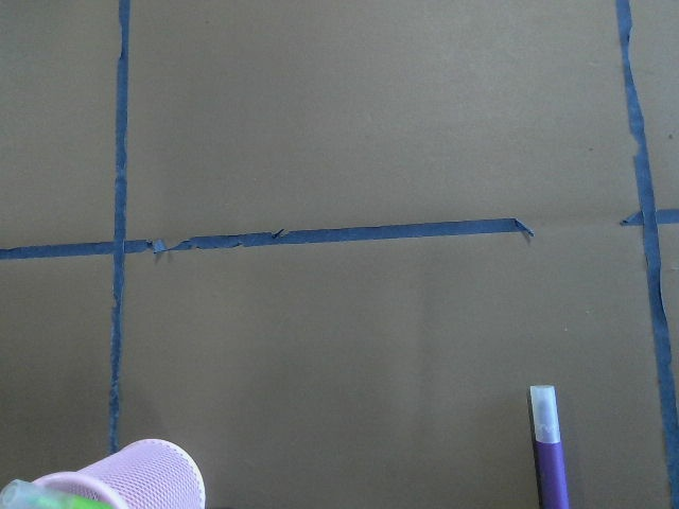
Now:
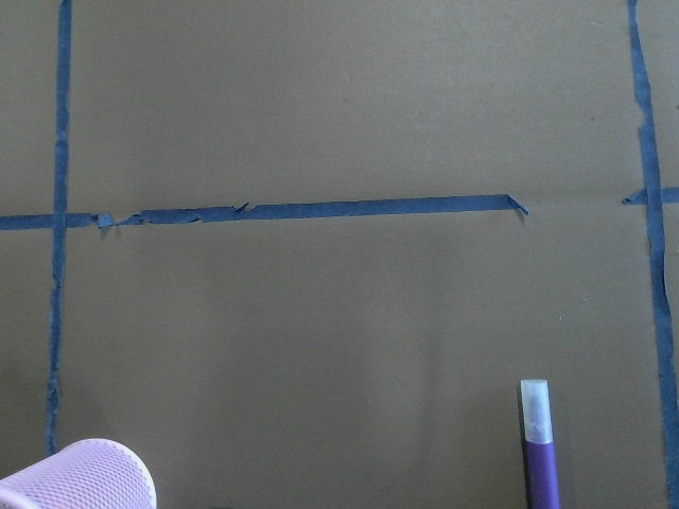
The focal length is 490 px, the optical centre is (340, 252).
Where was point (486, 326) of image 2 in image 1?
[497, 337]
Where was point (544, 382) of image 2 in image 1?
[552, 387]
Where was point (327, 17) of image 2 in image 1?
[350, 64]
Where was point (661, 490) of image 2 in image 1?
[663, 487]
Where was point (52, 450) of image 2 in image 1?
[114, 449]
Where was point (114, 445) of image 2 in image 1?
[167, 445]
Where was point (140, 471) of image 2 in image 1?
[191, 467]
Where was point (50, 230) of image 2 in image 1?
[111, 255]
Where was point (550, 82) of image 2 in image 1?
[551, 116]
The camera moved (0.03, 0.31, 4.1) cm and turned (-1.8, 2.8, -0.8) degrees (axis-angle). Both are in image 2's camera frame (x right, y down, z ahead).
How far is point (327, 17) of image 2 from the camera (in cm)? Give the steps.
Match in image 1: (350, 64)
Lens distortion: small
Without the rotation = (350, 64) rotated by (1.8, -2.8, 0.8) degrees = (329, 46)
Disparity in y = 46 - 17 = 29 px
Pixels from centre = 46 - 252 = -206 px
Depth = (focal length × move down - pixels from centre × move ahead) / disparity = (490 × 0.31 - (-206) × 4.1) / 29 = (151.9 - (-844.6)) / 29 = 996.5 / 29 = 34.4 cm
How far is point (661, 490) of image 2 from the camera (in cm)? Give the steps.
Match in image 1: (663, 487)
Lens distortion: small
Without the rotation = (663, 487) rotated by (1.8, -2.8, 0.8) degrees = (622, 466)
Disparity in x = 622 - 661 = -39 px
Pixels from centre = 622 - 340 = 282 px
Depth = (focal length × move right - pixels from centre × move ahead) / disparity = (490 × 0.03 - 282 × 4.1) / (-39) = (14.7 - 1156.2) / (-39) = -1141.5 / (-39) = 29.3 cm
